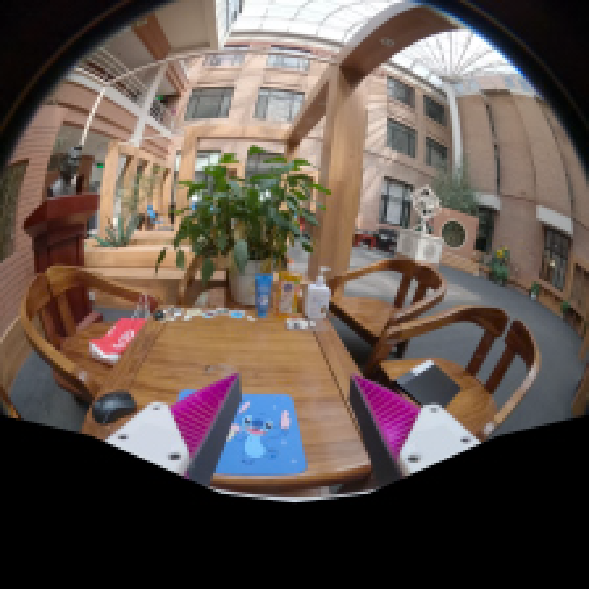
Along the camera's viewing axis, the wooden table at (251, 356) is 62 cm out.
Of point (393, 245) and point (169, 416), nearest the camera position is point (169, 416).
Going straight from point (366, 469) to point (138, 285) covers 211 cm.
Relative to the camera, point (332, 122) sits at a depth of 154 cm.
